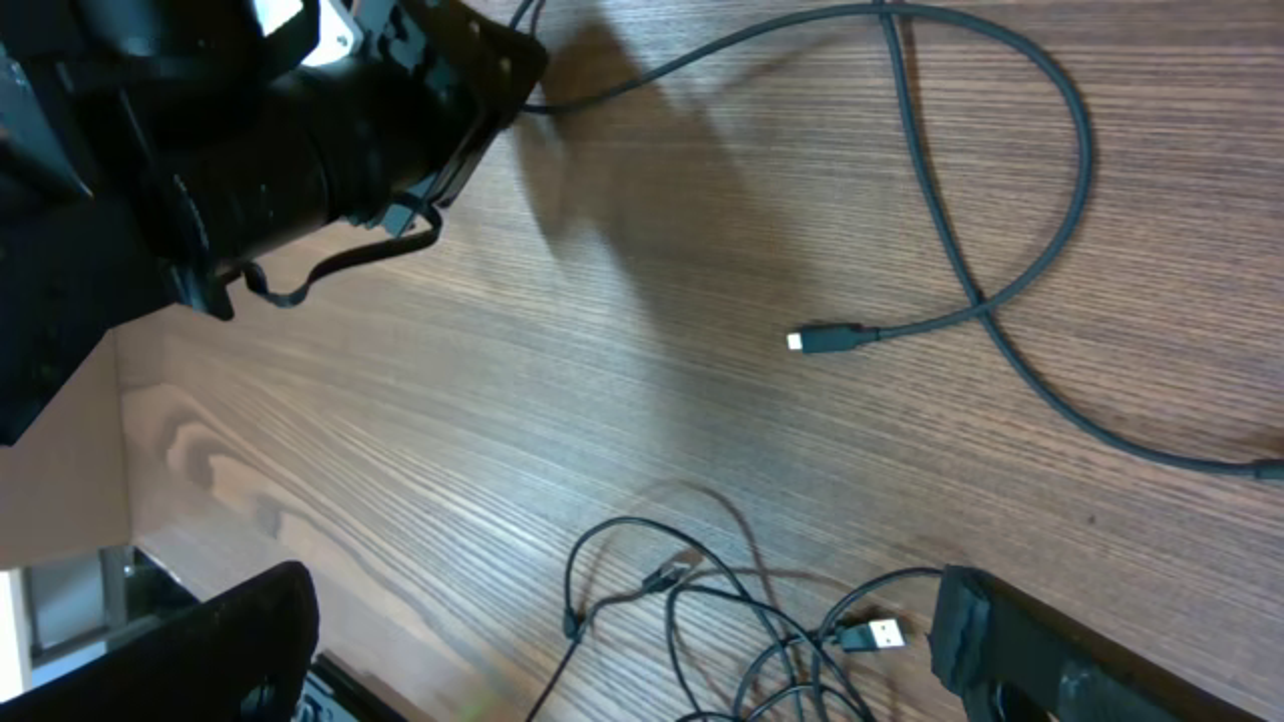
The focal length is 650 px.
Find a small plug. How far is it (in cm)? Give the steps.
Location: (827, 337)
Opposite edges: (787, 338), (879, 338)
Size in pixels = 879 - 787 = 92 px
Physical size ≈ 4.0 cm
Depth = focal length * physical size / size in pixels = 650 * 4.0 / 92 = 28.3 cm
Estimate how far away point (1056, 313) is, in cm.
24.3
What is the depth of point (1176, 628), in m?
0.24
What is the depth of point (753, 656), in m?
0.34
